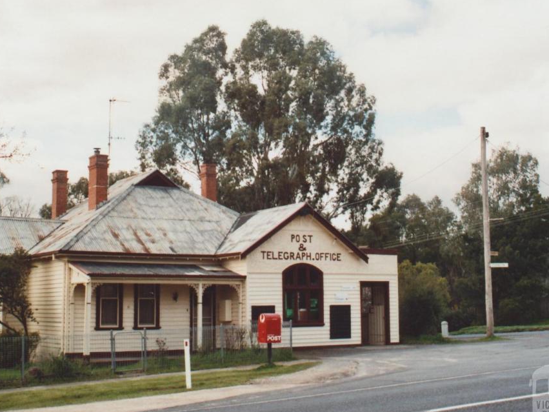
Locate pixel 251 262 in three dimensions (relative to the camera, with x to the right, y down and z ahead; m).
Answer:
(-0.85, 2.13, 27.16)

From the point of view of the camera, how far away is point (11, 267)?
24.5 m

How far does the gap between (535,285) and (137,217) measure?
3406 centimetres

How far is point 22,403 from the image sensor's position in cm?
1519

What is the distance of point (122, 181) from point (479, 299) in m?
32.0

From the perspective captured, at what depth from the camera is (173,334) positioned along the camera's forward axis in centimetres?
2633

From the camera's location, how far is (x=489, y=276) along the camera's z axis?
30.8 metres

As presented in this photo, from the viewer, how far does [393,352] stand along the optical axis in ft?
83.1

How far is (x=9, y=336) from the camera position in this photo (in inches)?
994

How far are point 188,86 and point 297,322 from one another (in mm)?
28866

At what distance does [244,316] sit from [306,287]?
115 inches

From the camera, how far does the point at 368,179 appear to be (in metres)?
51.0

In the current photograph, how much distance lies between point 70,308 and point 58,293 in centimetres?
98

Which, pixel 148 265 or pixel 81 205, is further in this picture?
pixel 81 205

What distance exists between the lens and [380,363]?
20.9m

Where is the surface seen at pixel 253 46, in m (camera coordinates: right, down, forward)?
(-1.53, -11.45, 51.54)

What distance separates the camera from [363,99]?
5083cm

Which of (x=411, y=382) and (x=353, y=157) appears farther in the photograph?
(x=353, y=157)

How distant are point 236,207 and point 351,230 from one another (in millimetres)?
8951

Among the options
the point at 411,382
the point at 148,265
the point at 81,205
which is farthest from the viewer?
the point at 81,205

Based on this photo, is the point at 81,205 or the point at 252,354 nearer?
the point at 252,354

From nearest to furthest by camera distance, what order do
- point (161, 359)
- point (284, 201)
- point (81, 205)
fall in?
point (161, 359)
point (81, 205)
point (284, 201)

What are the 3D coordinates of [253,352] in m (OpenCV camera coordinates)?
(-0.68, 4.78, 23.48)
